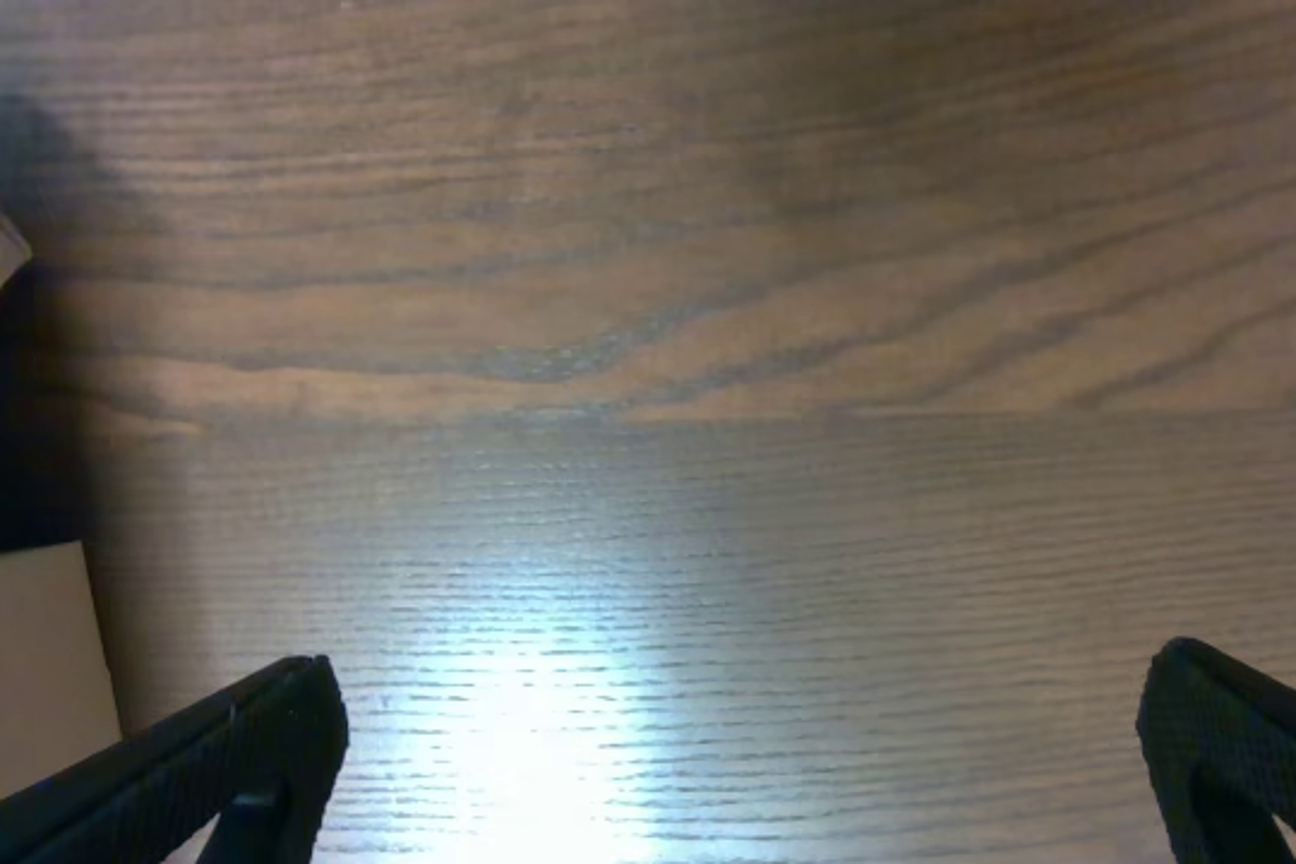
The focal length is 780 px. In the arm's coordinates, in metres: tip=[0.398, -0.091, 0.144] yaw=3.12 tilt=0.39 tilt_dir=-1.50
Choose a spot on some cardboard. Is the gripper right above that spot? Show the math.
Cardboard: at (34, 680)
Spot straight below the gripper: (738, 515)
Error right in the image: about -0.213 m
Error up in the image: about -0.049 m
Image right, in the arm's axes = (cos(yaw), sin(yaw)) = (cos(3.12), sin(3.12)) = (-1.000, 0.022)
Image up, in the arm's axes = (-sin(yaw), cos(yaw)) = (-0.022, -1.000)
Move = error right * image right + error up * image up = -0.213 * (-1.000, 0.022) + (-0.049) * (-0.022, -1.000) = (0.214, 0.044) m
Target = tip + move = (0.398, -0.091) + (0.214, 0.044) = (0.612, -0.047) m
Length of the move = sqrt(0.214^2 + 0.044^2) = 0.218 m
Lined up (within 0.02 m)? 0.218 >= 0.02, so no
